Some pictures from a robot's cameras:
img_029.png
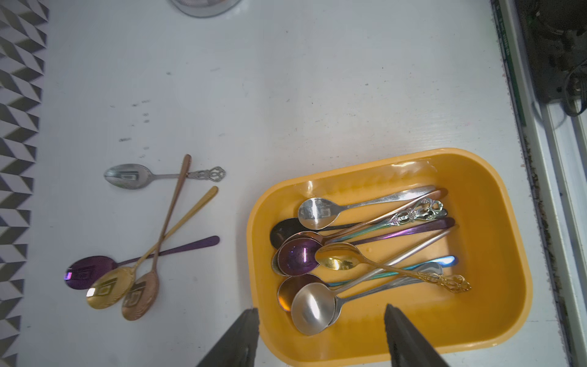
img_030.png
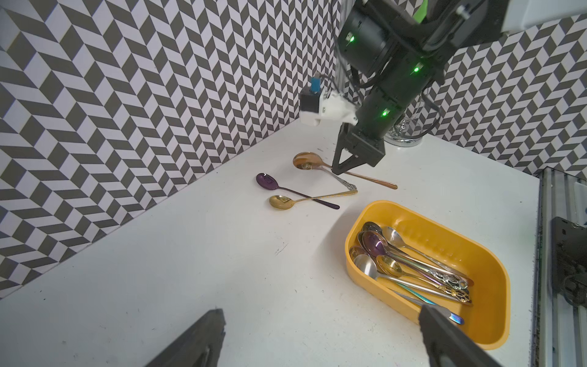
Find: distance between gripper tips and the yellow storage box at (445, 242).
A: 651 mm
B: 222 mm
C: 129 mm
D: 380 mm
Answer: D
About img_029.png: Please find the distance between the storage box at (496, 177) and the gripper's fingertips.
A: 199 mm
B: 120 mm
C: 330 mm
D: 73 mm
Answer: A
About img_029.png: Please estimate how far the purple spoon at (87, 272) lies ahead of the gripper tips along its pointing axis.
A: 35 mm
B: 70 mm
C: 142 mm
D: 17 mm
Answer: C
